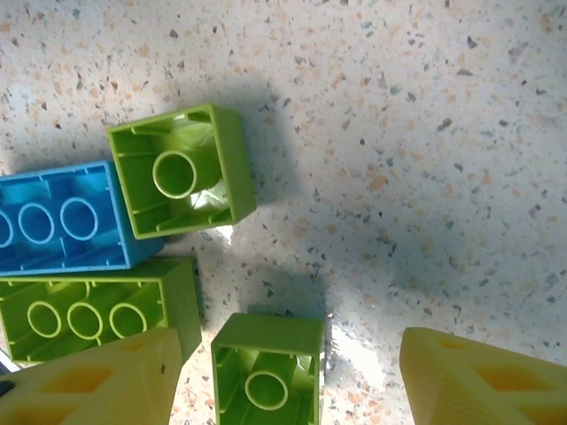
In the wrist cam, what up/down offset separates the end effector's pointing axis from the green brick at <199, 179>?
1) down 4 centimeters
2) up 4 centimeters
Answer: 2) up 4 centimeters
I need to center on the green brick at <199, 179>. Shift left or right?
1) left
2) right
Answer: 1) left
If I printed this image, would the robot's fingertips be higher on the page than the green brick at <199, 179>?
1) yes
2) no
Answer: 2) no
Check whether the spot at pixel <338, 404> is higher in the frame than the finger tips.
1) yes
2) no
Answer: 2) no
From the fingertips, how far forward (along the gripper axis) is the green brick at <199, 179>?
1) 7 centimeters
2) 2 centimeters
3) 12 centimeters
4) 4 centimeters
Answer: 2) 2 centimeters
